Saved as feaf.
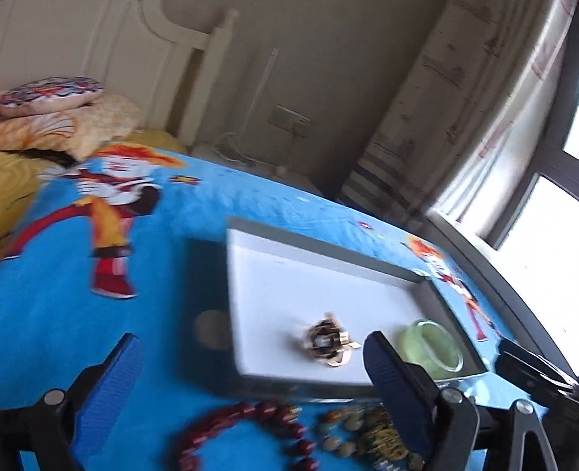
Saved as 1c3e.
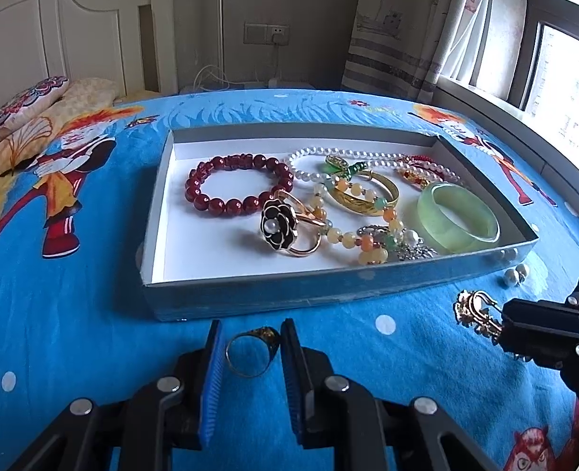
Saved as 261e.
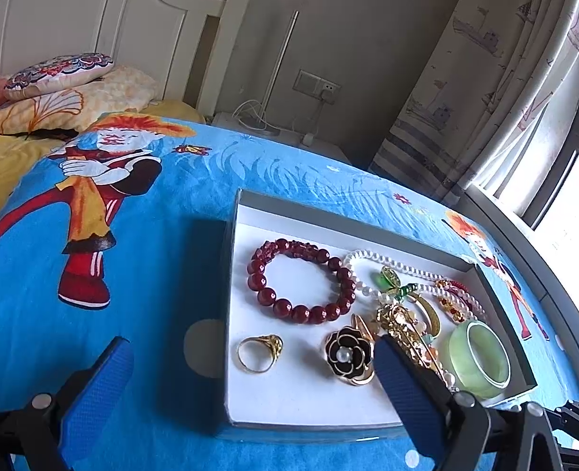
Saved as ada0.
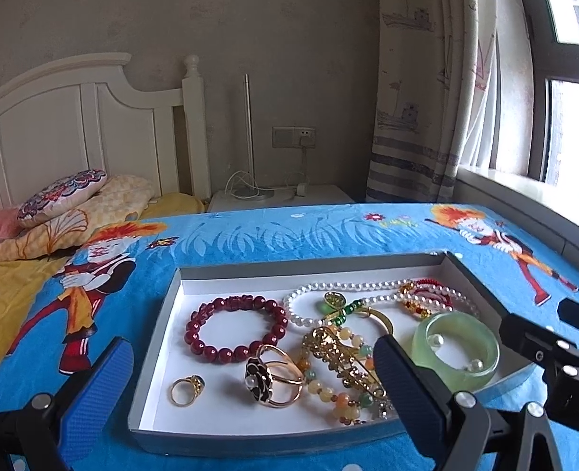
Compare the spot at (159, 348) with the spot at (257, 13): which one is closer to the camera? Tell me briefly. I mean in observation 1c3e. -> The spot at (159, 348), I think.
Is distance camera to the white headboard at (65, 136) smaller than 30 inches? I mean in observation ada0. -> no
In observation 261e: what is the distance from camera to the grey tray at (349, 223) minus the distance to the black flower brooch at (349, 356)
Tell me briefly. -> About 4.1 inches further away.
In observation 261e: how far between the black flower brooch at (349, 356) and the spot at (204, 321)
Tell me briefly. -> Roughly 3.3 inches.
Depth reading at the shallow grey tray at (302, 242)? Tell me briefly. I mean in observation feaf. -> It's about 12.2 inches away.
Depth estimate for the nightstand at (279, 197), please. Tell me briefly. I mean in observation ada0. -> 41.3 inches or so.
